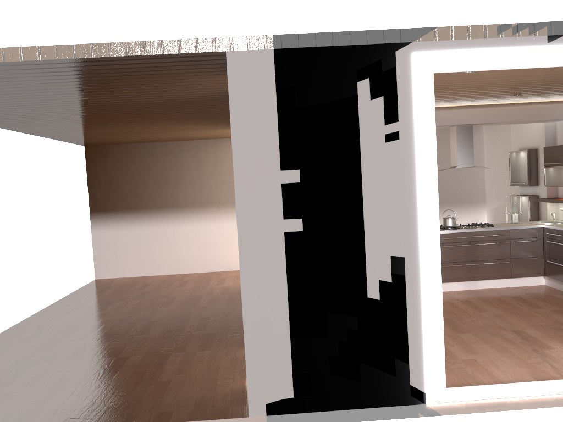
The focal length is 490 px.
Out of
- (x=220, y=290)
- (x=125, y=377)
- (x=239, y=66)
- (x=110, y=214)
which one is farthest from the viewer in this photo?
(x=110, y=214)

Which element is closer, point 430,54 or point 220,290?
point 430,54

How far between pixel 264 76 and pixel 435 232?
5.62 ft

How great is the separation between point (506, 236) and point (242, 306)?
16.4 ft

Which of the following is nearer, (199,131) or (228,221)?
(199,131)

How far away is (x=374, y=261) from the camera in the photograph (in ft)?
11.9

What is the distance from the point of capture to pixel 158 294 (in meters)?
8.11

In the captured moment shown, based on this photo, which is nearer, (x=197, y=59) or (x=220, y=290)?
(x=197, y=59)

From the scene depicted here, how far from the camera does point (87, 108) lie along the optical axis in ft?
18.1

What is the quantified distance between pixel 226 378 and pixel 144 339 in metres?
1.69

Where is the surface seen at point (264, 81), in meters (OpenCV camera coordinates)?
(-0.12, -0.93, 3.52)

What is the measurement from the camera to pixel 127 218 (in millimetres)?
9869

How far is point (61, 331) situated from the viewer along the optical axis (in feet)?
20.5

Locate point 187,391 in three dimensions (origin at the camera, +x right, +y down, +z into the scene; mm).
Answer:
(-803, 1546, 4174)

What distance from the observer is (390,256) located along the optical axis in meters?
3.62

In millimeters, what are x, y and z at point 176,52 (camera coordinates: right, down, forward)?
(-752, -1133, 3482)

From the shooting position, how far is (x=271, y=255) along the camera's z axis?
11.8 feet

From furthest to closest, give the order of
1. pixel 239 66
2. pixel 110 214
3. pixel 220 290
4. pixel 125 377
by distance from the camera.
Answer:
pixel 110 214
pixel 220 290
pixel 125 377
pixel 239 66

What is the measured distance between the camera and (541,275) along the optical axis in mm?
7143

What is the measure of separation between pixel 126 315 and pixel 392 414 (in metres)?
4.41

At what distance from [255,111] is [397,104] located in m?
1.04

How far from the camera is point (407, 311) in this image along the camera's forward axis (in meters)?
3.65

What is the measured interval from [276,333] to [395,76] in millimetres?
2081
